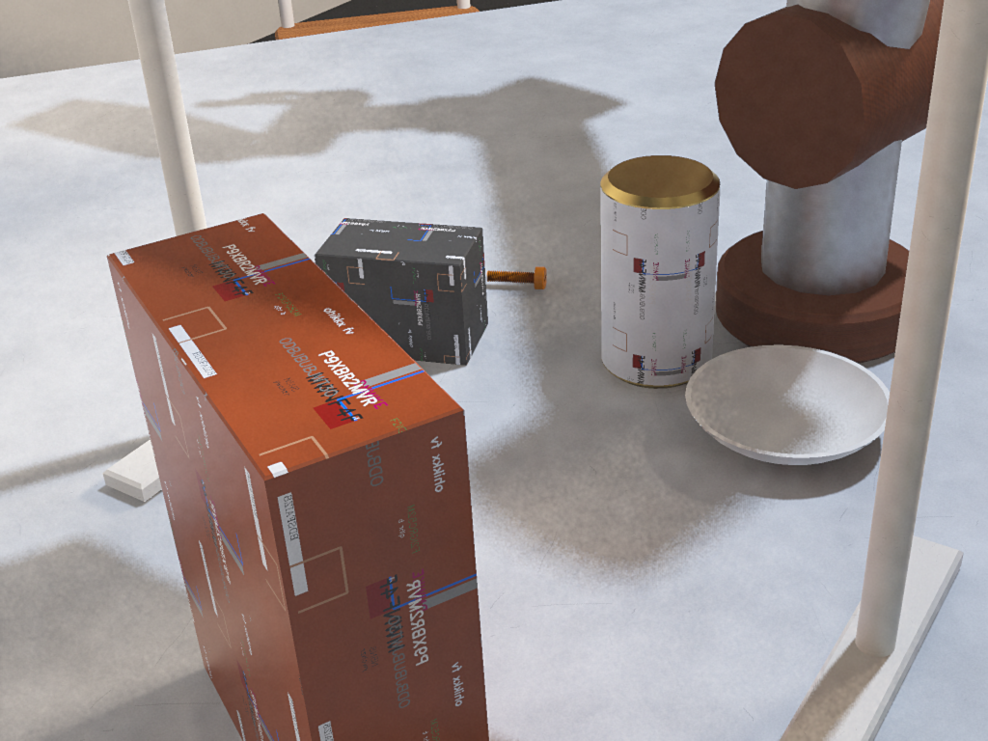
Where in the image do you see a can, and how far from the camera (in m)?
(658,268), 0.698 m

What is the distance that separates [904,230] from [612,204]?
1.008ft

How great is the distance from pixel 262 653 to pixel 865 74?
43.5 centimetres

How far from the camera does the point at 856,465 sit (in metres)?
0.673

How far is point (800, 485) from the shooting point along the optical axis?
66.1 centimetres

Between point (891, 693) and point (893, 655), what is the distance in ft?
0.066

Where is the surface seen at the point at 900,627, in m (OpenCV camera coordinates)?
(0.177, 0.112, 0.554)

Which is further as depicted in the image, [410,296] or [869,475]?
[410,296]

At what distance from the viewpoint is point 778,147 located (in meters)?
0.710

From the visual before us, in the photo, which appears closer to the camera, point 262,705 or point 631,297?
point 262,705

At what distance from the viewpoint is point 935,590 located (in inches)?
22.55

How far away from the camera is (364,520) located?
364mm

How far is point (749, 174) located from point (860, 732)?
1.890 feet

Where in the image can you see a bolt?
[520,277]

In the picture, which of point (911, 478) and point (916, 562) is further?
point (916, 562)

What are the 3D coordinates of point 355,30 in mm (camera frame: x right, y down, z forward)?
(-148, -365, 1363)

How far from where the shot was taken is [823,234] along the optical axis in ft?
2.421

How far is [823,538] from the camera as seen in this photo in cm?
62.4

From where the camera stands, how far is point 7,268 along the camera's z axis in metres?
0.921
